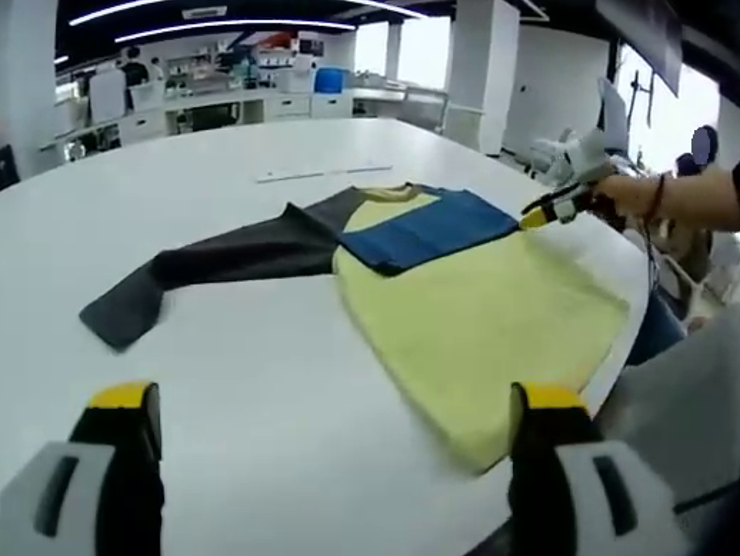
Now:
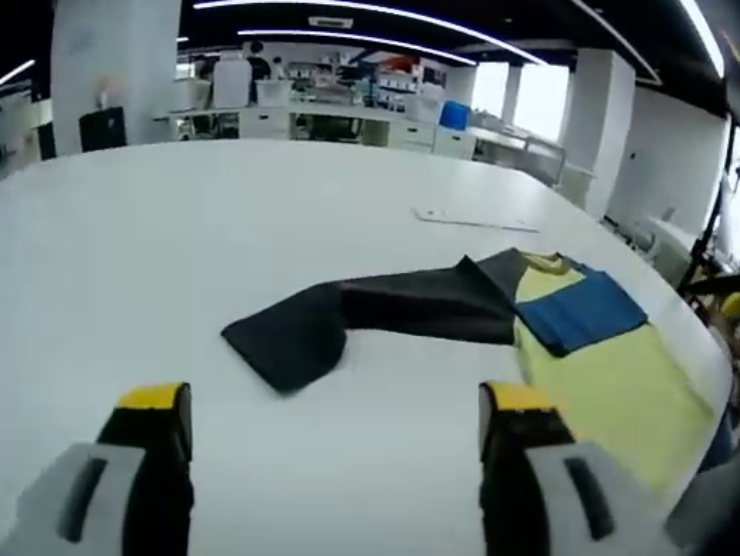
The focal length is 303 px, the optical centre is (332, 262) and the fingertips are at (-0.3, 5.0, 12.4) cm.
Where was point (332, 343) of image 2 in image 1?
[152, 304]
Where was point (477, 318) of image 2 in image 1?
[295, 255]
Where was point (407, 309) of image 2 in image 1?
[220, 261]
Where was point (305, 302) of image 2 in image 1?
[134, 275]
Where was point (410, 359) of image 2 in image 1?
[223, 302]
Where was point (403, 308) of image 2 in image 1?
[216, 261]
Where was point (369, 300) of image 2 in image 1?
[182, 262]
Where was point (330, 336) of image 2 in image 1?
[150, 298]
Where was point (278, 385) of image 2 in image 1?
[116, 344]
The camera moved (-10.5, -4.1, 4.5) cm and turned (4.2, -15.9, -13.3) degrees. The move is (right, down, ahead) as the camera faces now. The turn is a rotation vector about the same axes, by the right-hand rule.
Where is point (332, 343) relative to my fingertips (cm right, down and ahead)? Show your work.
In image 1: (152, 304)
Lens distortion: too large to triangulate
Depth by eye ≈ 25.3 cm
Right of the camera ≈ 0.0 cm
Down from the camera ≈ 7.0 cm
Offset = (right, down, depth) - fingertips = (0.0, 7.0, 25.3) - (-0.3, 5.0, 12.4) = (0.3, 2.0, 12.9) cm
Between the fingers? no
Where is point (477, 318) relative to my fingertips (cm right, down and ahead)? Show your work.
In image 1: (295, 255)
Lens distortion: too large to triangulate
Depth by eye ≈ 29.2 cm
Right of the camera ≈ 15.5 cm
Down from the camera ≈ 5.9 cm
Offset = (right, down, depth) - fingertips = (15.5, 5.9, 29.2) - (-0.3, 5.0, 12.4) = (15.8, 0.9, 16.8) cm
Between the fingers? no
